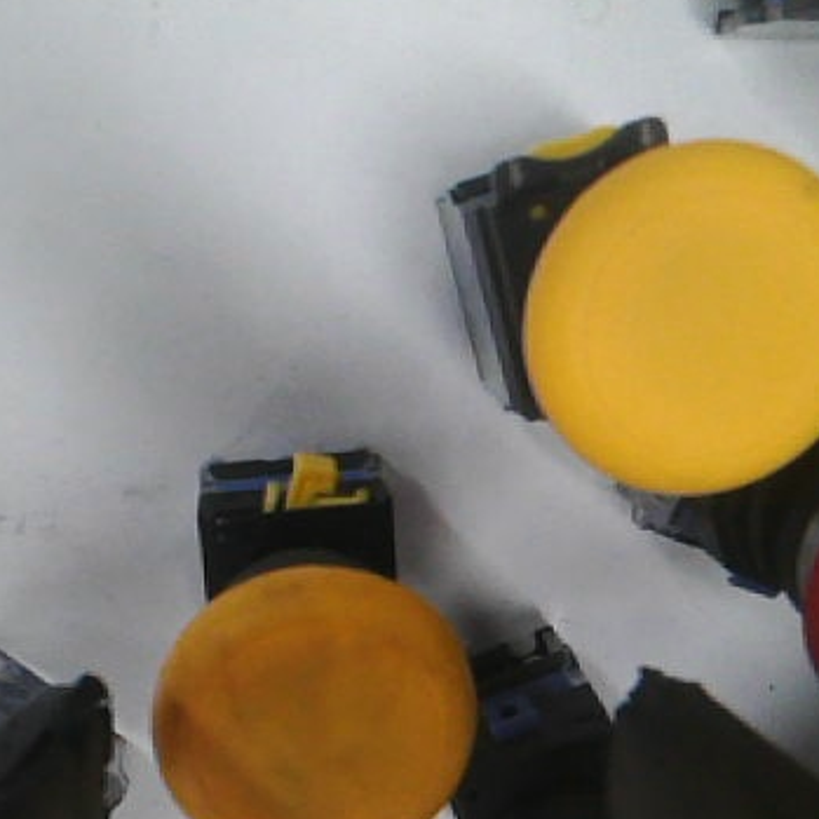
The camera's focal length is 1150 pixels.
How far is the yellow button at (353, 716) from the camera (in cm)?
13.3
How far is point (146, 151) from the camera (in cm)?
18.4
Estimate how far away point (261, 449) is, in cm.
19.9
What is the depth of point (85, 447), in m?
0.20
